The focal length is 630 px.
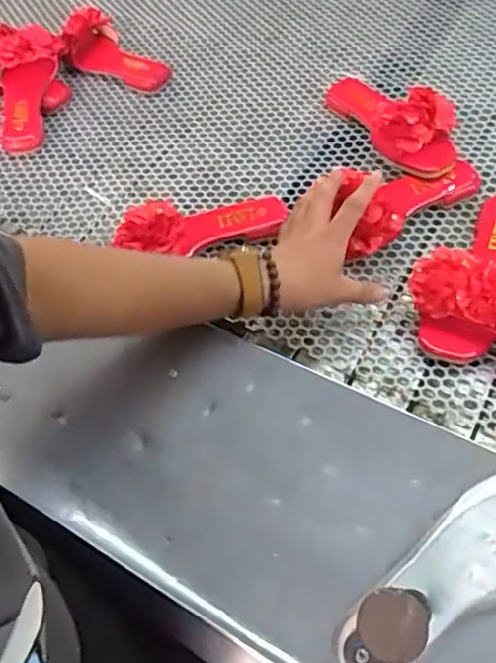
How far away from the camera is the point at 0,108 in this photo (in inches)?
38.40

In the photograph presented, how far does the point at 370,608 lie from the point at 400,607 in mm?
20

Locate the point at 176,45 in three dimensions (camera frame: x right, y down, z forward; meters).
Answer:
(-0.126, -0.502, 1.093)

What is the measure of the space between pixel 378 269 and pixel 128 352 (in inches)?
12.16

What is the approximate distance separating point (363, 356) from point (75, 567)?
352 mm

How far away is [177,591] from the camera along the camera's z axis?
1.757 ft

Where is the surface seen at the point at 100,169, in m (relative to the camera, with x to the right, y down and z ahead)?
(-0.212, -0.232, 0.901)

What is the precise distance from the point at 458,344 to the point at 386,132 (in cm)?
29.1

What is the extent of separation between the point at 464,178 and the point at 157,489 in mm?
517

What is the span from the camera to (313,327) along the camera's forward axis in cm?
70.8

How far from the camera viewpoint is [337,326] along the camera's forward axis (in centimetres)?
70.8

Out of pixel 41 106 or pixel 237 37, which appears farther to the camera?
pixel 237 37

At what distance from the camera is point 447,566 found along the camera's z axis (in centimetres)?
51.6

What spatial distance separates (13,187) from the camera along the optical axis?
2.919ft

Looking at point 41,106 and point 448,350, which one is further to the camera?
point 41,106

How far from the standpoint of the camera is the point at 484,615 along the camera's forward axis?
50.2cm

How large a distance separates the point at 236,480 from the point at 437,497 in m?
0.18

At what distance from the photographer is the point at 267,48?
105.5cm

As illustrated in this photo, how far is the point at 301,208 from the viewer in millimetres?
687

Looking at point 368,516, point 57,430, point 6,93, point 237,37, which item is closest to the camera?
point 368,516

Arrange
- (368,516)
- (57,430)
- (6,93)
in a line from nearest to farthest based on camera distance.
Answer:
(368,516)
(57,430)
(6,93)

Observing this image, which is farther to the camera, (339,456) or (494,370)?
(494,370)

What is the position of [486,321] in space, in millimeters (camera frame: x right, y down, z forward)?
(245, -11, 653)
